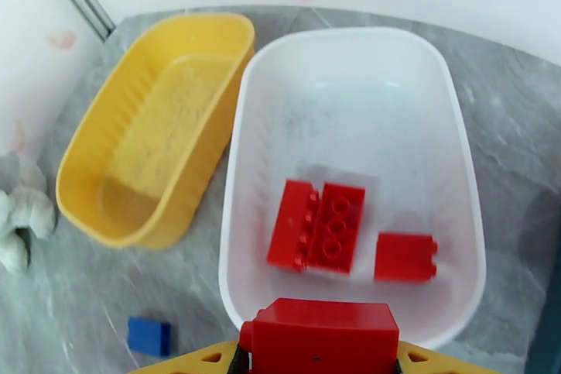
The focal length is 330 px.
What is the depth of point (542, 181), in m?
0.24
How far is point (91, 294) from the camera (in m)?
0.27
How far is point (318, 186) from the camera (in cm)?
27.1
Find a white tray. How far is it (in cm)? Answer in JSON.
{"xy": [345, 106], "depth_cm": 29.4}
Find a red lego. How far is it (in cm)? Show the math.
Location: (315, 230)
Endpoints: (276, 219), (356, 235)
Size in pixels = √((356 − 276)² + (235 − 219)²) = 82 px
True size ≈ 5.8 cm
Distance = focal length × true size / size in pixels = 330 × 5.8 / 82 = 23.3 cm
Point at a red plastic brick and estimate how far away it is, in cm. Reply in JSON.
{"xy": [323, 356], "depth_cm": 7.4}
